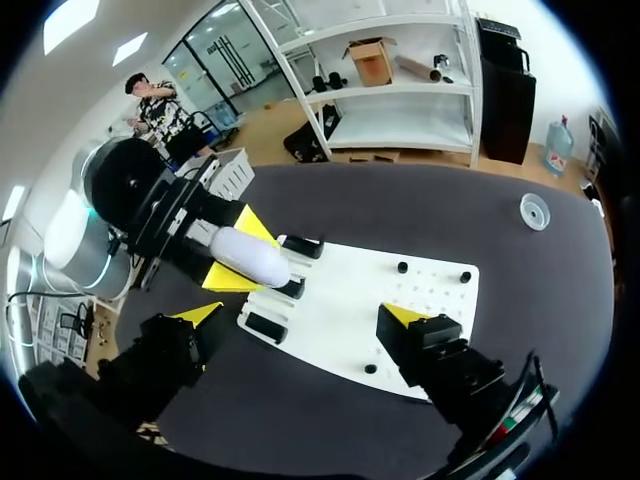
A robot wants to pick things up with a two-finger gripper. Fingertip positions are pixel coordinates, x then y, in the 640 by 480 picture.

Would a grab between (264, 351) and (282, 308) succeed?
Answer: Yes

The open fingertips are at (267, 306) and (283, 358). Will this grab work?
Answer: Yes

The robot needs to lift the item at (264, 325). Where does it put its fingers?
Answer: [[267, 349], [279, 309]]

